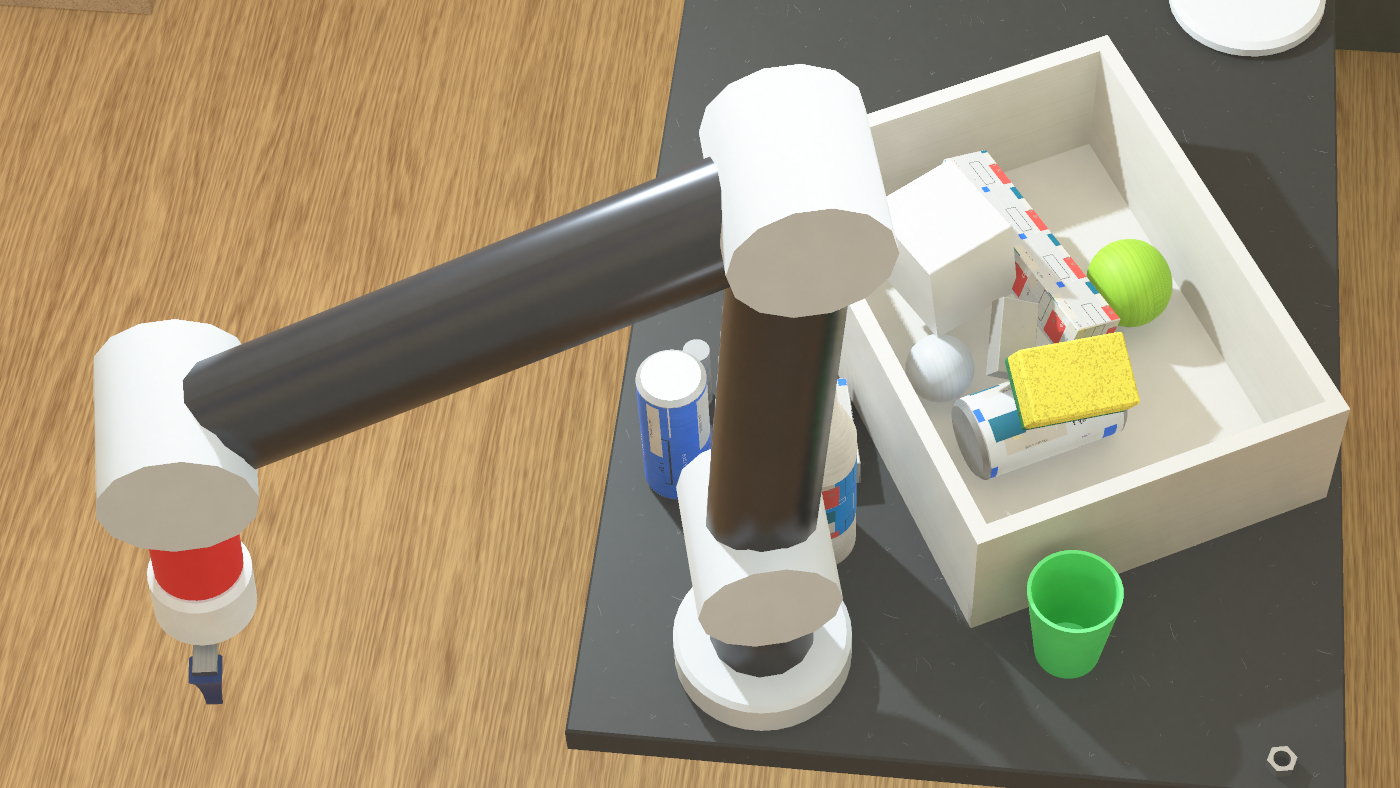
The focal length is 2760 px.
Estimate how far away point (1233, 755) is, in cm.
200.5
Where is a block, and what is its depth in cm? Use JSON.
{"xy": [1010, 332], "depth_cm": 210.2}
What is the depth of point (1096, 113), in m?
2.291
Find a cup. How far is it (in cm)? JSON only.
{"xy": [1072, 610], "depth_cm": 205.7}
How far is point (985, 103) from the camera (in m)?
2.233
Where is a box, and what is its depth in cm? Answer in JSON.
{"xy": [1041, 261], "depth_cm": 215.1}
